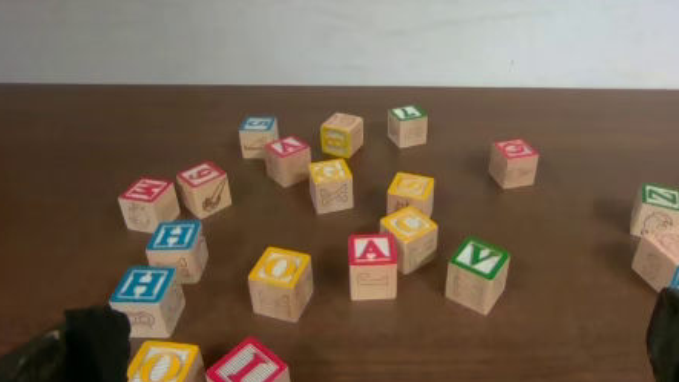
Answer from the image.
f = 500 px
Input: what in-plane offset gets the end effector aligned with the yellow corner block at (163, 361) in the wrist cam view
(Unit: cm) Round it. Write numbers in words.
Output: left by ten centimetres / down by thirteen centimetres
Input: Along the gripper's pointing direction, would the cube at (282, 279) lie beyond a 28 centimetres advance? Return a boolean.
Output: false
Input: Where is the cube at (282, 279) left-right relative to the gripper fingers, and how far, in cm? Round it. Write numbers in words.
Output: left by five centimetres
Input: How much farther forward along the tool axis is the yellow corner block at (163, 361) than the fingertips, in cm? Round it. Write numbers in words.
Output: eleven centimetres
